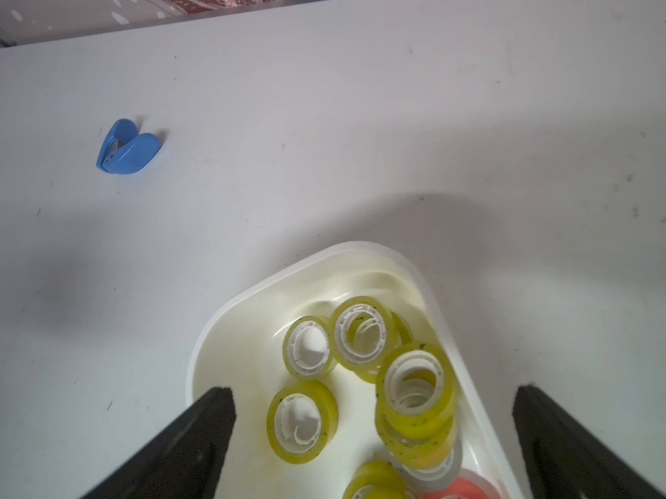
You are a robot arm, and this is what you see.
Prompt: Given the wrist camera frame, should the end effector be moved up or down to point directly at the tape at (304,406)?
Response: Down

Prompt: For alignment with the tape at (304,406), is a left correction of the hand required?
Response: Yes

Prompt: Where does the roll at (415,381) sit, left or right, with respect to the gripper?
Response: Right

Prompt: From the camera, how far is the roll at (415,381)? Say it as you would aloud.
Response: Eighteen centimetres

